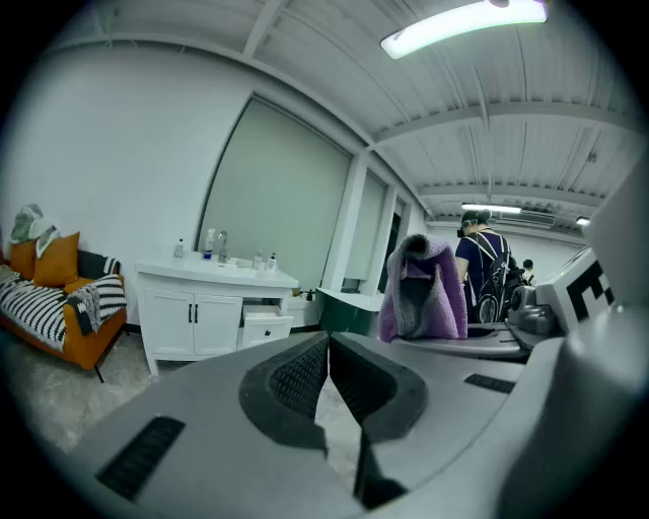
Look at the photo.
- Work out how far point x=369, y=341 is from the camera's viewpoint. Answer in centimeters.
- Somewhere near 9.1 cm.
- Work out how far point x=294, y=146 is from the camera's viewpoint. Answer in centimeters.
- Somewhere near 150.0 cm.
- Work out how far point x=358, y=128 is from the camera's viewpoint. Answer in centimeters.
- Somewhere near 157.3 cm.
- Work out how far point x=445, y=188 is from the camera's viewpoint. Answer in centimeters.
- Somewhere near 246.8 cm.
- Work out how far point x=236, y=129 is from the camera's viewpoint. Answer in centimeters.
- Somewhere near 109.4 cm.
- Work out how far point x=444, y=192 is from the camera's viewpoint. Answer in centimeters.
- Somewhere near 248.2 cm.
